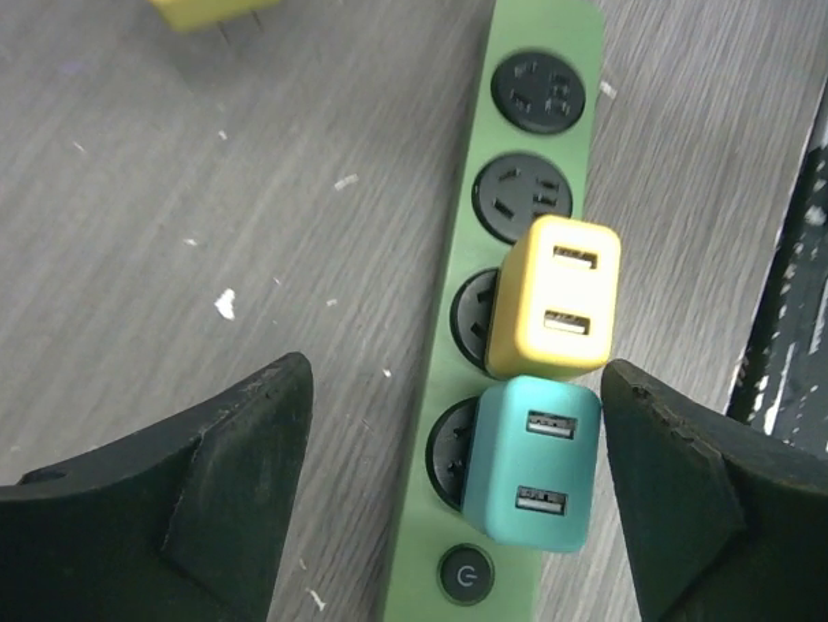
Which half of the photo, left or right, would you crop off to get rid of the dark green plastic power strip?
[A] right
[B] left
[A]
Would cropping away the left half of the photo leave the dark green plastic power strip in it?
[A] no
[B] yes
[B]
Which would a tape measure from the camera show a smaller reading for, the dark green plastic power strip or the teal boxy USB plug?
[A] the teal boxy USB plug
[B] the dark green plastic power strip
[A]
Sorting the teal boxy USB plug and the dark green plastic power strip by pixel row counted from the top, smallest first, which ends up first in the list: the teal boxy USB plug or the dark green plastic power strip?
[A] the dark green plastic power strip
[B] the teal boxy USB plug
[A]
